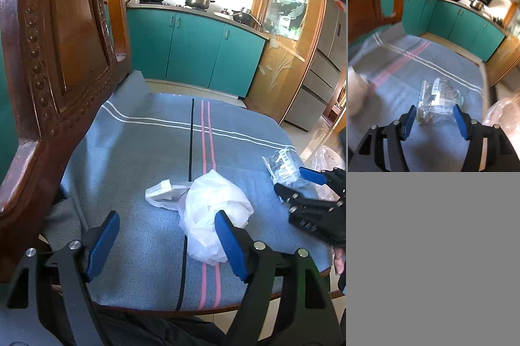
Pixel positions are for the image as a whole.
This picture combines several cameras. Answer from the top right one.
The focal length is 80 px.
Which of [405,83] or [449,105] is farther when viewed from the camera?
[405,83]

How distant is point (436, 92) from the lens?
0.118 meters

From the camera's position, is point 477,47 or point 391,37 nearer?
point 391,37

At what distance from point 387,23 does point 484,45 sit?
143.3 cm

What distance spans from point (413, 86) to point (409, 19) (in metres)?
0.945

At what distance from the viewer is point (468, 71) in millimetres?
223

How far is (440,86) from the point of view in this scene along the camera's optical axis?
0.122 metres

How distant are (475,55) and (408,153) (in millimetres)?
1597

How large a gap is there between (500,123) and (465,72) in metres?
0.162

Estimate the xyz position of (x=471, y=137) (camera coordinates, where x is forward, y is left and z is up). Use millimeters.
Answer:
(59, -35, -48)

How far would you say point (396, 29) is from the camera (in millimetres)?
242

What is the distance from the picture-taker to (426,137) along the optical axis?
106mm

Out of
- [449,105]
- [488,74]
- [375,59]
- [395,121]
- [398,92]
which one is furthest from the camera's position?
[488,74]

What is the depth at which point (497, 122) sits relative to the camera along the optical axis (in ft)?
0.324

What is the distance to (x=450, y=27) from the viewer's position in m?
1.096

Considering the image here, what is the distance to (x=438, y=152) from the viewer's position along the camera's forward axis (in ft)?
0.309

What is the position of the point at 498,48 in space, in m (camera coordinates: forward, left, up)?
(0.959, -1.107, 0.651)

